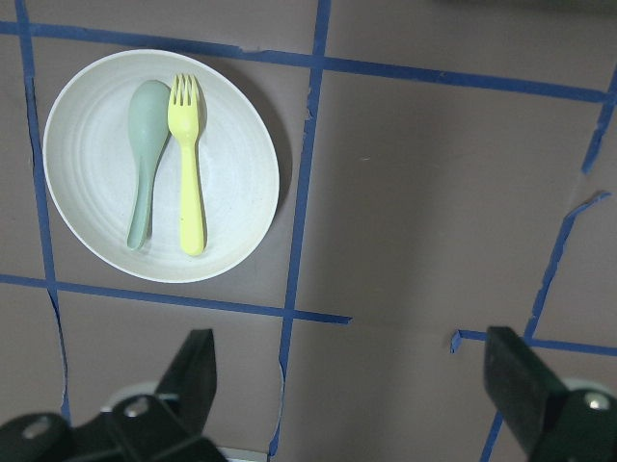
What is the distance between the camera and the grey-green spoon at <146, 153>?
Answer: Roughly 38.1 cm from the viewpoint.
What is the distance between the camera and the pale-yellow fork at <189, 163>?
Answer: Roughly 38.8 cm from the viewpoint.
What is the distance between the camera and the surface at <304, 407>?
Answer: Roughly 49.2 cm from the viewpoint.
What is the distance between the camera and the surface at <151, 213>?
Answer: Roughly 41.5 cm from the viewpoint.
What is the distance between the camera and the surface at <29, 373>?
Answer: Roughly 49.2 cm from the viewpoint.
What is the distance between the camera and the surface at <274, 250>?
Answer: Roughly 42.7 cm from the viewpoint.
